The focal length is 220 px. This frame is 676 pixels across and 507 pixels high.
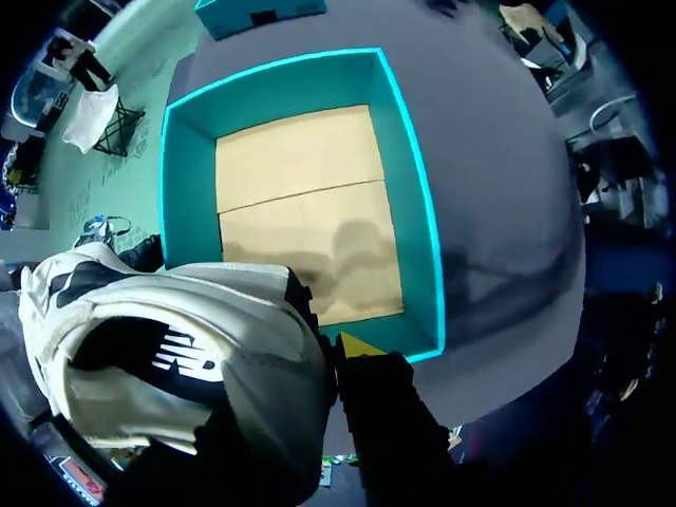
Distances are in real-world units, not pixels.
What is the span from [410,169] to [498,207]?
0.252 m

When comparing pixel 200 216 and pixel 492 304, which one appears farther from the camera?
pixel 492 304

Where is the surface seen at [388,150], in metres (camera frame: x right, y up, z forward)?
(0.079, 0.139, 0.275)

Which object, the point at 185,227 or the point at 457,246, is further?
the point at 457,246

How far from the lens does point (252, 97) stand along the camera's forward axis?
25.1 cm

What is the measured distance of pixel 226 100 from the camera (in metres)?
0.239

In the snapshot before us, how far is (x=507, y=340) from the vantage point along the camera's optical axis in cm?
33.5

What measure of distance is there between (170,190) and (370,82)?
0.317 m

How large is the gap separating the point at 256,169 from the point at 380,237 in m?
0.227

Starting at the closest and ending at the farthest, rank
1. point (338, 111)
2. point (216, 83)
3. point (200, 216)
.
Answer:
point (216, 83)
point (200, 216)
point (338, 111)

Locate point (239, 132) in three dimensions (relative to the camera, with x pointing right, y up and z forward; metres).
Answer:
(-0.161, 0.213, 0.333)

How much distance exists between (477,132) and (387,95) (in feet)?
0.805

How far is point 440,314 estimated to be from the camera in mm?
201

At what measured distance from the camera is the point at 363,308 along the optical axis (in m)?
0.342

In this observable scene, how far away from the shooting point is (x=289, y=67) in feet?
0.670

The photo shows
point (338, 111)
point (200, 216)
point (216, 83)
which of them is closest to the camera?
point (216, 83)

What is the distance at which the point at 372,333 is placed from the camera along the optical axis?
0.952 ft

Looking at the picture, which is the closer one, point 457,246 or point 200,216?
point 200,216

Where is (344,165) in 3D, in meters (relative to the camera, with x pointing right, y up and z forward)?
(0.023, 0.135, 0.328)

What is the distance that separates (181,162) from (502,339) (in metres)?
0.651

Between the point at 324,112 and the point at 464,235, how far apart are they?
1.030ft

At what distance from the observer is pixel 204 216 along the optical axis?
0.304 meters

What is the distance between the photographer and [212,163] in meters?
0.329
